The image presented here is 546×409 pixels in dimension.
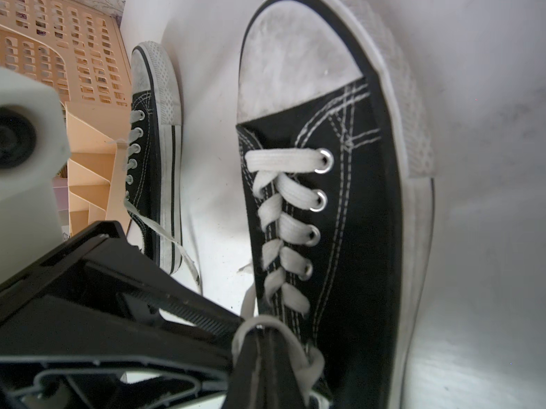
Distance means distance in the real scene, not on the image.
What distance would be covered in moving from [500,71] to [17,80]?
161 mm

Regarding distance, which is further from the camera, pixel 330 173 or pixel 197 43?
pixel 197 43

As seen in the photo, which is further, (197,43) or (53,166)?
(197,43)

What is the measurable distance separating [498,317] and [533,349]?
11 mm

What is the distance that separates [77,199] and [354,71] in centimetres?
50.9

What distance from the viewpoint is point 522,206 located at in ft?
0.27

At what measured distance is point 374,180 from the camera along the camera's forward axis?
8.8cm

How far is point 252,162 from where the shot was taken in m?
0.11

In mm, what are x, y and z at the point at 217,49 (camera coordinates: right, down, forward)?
(-47, -121, 193)

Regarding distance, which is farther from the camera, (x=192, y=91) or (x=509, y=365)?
(x=192, y=91)

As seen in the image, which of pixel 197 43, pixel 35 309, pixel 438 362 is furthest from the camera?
pixel 197 43

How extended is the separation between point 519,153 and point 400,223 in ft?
0.13

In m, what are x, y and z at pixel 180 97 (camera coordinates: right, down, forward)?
(-0.103, -0.110, 0.253)

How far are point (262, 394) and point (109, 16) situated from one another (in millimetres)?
615

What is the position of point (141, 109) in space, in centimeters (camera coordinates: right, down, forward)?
(-13.9, -9.3, 23.7)

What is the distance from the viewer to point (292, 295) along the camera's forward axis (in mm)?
105

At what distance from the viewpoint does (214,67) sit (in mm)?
199

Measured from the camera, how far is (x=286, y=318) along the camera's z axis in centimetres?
10.6

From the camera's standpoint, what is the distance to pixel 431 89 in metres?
0.09

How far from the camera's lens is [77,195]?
38.0cm

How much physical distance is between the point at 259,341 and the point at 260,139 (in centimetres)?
8.0

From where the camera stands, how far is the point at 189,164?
249mm

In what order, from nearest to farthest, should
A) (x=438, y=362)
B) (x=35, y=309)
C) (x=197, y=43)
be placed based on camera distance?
(x=35, y=309) < (x=438, y=362) < (x=197, y=43)
